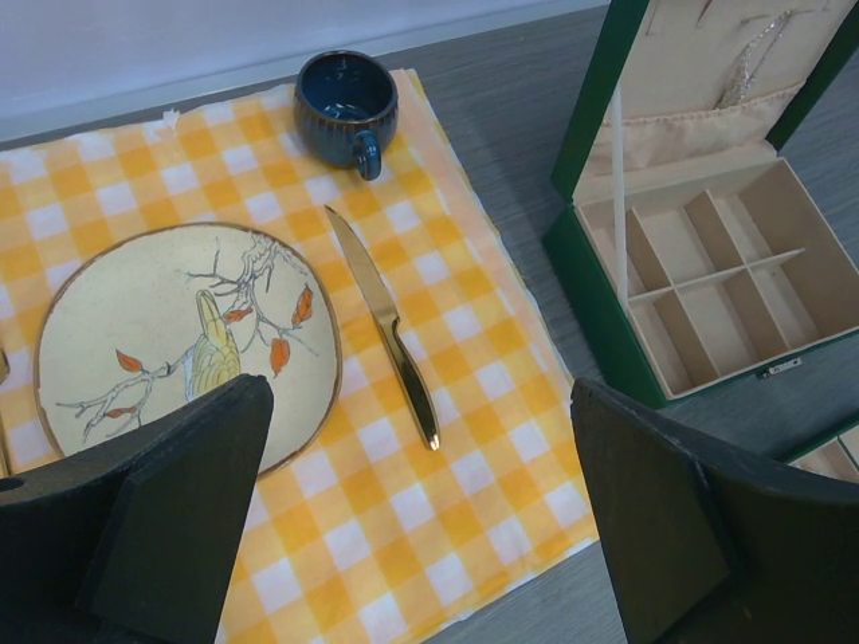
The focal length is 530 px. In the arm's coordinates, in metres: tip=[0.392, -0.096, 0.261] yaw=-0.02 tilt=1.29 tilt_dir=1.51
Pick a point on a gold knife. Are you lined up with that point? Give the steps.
Gold knife: pixel (377, 295)
Going straight down, the gripper lands at: (371, 484)
Offset right in the picture: about -0.001 m
Offset up in the picture: about 0.143 m
Picture right, in the arm's axes = (cos(yaw), sin(yaw)) = (cos(-0.02), sin(-0.02)) = (1.000, -0.020)
Picture up, in the arm's axes = (-sin(yaw), cos(yaw)) = (0.020, 1.000)
Move = offset right * picture right + offset up * picture up = -0.001 * (1.000, -0.020) + 0.143 * (0.020, 1.000) = (0.002, 0.143) m
New position = tip + move = (0.392, -0.096) + (0.002, 0.143) = (0.394, 0.047) m
Length of the move = sqrt(0.002^2 + 0.143^2) = 0.143 m
Lined up (within 0.02 m)? 0.143 >= 0.02, so no
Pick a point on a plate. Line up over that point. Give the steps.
Plate: pixel (189, 307)
Going straight down, the gripper lands at: (371, 484)
Offset right in the picture: about -0.136 m
Offset up in the picture: about 0.118 m
Picture right, in the arm's axes = (cos(yaw), sin(yaw)) = (cos(-0.02), sin(-0.02)) = (1.000, -0.020)
Picture up, in the arm's axes = (-sin(yaw), cos(yaw)) = (0.020, 1.000)
Move = offset right * picture right + offset up * picture up = -0.136 * (1.000, -0.020) + 0.118 * (0.020, 1.000) = (-0.134, 0.121) m
New position = tip + move = (0.392, -0.096) + (-0.134, 0.121) = (0.258, 0.025) m
Length of the move = sqrt((-0.134)^2 + 0.121^2) = 0.181 m
Lined up before the move (within 0.02 m)? 0.181 >= 0.02, so no
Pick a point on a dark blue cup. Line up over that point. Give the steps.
Dark blue cup: pixel (344, 90)
Going straight down, the gripper lands at: (371, 484)
Offset right in the picture: about -0.038 m
Offset up in the picture: about 0.316 m
Picture right, in the arm's axes = (cos(yaw), sin(yaw)) = (cos(-0.02), sin(-0.02)) = (1.000, -0.020)
Picture up, in the arm's axes = (-sin(yaw), cos(yaw)) = (0.020, 1.000)
Move = offset right * picture right + offset up * picture up = -0.038 * (1.000, -0.020) + 0.316 * (0.020, 1.000) = (-0.032, 0.317) m
New position = tip + move = (0.392, -0.096) + (-0.032, 0.317) = (0.360, 0.221) m
Length of the move = sqrt((-0.032)^2 + 0.317^2) = 0.319 m
Lined up before the move (within 0.02 m)? 0.319 >= 0.02, so no
